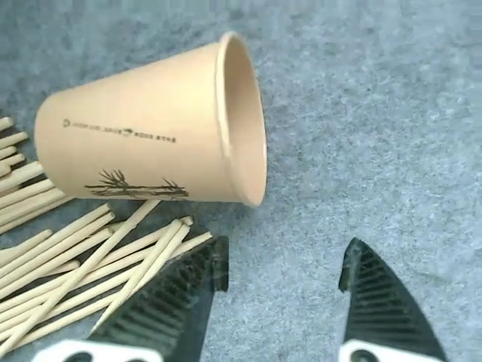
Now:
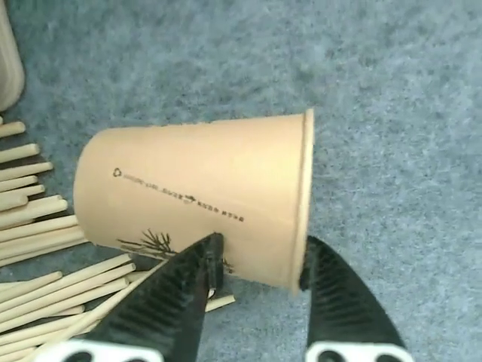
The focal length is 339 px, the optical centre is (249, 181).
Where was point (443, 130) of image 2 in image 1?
[377, 44]
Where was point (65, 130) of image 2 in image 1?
[33, 101]
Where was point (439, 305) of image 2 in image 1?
[406, 216]
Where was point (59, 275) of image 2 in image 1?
[49, 233]
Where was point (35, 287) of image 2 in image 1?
[30, 247]
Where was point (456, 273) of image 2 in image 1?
[416, 181]
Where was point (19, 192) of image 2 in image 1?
[2, 163]
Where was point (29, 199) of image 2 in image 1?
[12, 168]
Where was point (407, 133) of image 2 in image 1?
[344, 53]
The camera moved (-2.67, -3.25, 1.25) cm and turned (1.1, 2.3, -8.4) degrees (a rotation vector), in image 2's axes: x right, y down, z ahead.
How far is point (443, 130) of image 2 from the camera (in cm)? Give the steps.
Match in image 1: (377, 44)
Lens distortion: small
Corrected for the turn = (377, 44) rotated by (-1.1, -2.3, 8.4) degrees = (379, 72)
Parallax in x = 379 − 443 = -64 px
Pixels from centre = 379 − 249 = 130 px
Depth = (focal length × move right − pixels from centre × move ahead) / parallax = (339 × (-2.67) − 130 × 1.25) / (-64) = (-905.13 − 162.5) / (-64) = -1067.63 / (-64) = 16.7 cm
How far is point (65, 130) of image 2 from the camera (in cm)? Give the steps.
Match in image 1: (33, 101)
Lens distortion: small
Corrected for the turn = (33, 101) rotated by (-1.1, -2.3, 8.4) degrees = (29, 74)
Parallax in y = 74 − 130 = -56 px
Pixels from centre = 74 − 181 = -107 px
Depth = (focal length × move down − pixels from centre × move ahead) / parallax = (339 × (-3.25) − (-107) × 1.25) / (-56) = (-1101.75 − (-133.75)) / (-56) = -968 / (-56) = 17.3 cm
